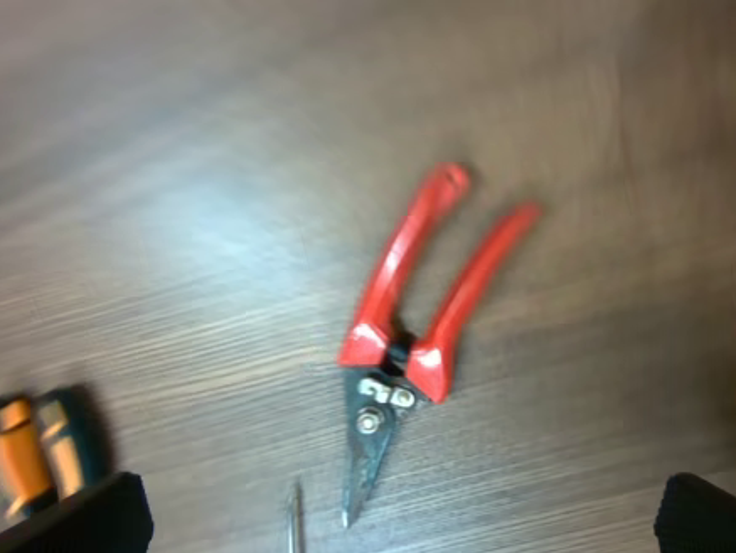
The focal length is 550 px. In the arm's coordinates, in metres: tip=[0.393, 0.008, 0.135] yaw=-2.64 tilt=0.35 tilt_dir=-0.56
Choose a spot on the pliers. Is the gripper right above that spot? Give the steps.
Pliers: pixel (398, 363)
Where the gripper would land: (465, 329)
Offset right in the picture ≈ -0.029 m
Offset up in the picture ≈ -0.015 m
Picture right, in the arm's axes = (cos(yaw), sin(yaw)) = (cos(-2.64), sin(-2.64)) = (-0.877, -0.481)
Picture up, in the arm's axes = (-sin(yaw), cos(yaw)) = (0.481, -0.877)
Move = offset right × picture right + offset up × picture up = -0.029 × (-0.877, -0.481) + (-0.015) × (0.481, -0.877) = (0.018, 0.027) m
Goal = tip + move = (0.393, 0.008) + (0.018, 0.027) = (0.411, 0.035) m
Distance to move = √(0.018² + 0.027²) = 0.032 m
Lined up (within 0.02 m)? 0.032 ≥ 0.02, so no
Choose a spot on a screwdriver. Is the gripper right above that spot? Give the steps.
Screwdriver: pixel (293, 542)
Where the gripper would land: (465, 329)
Offset right in the picture ≈ -0.083 m
Offset up in the picture ≈ -0.113 m
Picture right, in the arm's axes = (cos(yaw), sin(yaw)) = (cos(-2.64), sin(-2.64)) = (-0.877, -0.481)
Picture up, in the arm's axes = (-sin(yaw), cos(yaw)) = (0.481, -0.877)
Move = offset right × picture right + offset up × picture up = -0.083 × (-0.877, -0.481) + (-0.113) × (0.481, -0.877) = (0.018, 0.139) m
Goal = tip + move = (0.393, 0.008) + (0.018, 0.139) = (0.411, 0.147) m
Distance to move = √(0.018² + 0.139²) = 0.140 m
Lined up (within 0.02 m)? 0.140 ≥ 0.02, so no
